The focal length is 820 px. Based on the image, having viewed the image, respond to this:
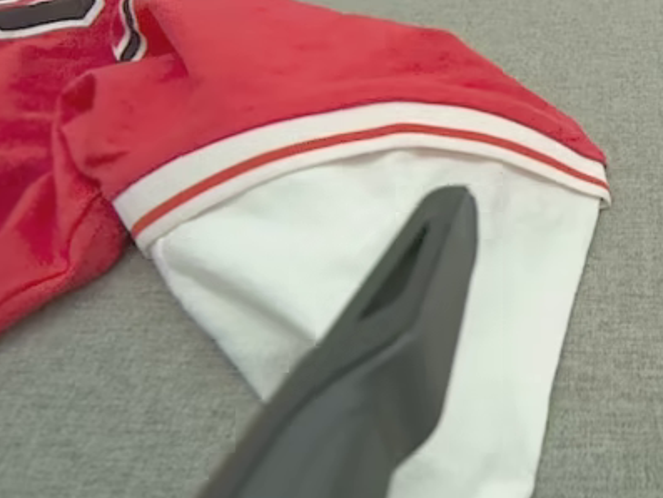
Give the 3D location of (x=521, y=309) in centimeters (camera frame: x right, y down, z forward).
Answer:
(5.1, 1.8, 22.7)

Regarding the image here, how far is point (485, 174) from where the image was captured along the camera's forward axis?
242mm

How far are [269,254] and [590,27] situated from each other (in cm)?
20.6

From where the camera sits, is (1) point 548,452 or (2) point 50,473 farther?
(2) point 50,473

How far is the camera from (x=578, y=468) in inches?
7.88

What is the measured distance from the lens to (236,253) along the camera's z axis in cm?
23.5

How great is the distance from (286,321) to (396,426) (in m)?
0.135

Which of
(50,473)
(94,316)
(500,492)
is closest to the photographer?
(500,492)

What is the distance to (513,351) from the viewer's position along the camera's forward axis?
0.718ft

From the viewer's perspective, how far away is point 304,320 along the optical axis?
0.706 ft

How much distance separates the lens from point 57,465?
9.38 inches

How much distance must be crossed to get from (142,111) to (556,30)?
0.594ft

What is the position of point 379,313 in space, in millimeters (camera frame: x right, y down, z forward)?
(5, 7, 90)

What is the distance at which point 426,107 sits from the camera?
244 mm

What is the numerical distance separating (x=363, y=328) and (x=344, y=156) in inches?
6.16

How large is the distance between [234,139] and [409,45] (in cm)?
5.8

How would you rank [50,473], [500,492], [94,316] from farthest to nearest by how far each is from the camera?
[94,316]
[50,473]
[500,492]

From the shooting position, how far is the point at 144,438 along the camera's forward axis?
237 mm

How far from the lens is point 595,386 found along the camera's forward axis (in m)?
0.214

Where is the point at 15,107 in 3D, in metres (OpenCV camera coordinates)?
(-0.097, -0.046, 0.302)

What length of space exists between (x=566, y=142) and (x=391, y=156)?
2.44 inches

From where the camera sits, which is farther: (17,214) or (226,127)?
(17,214)

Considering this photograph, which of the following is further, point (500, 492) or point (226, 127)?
point (226, 127)
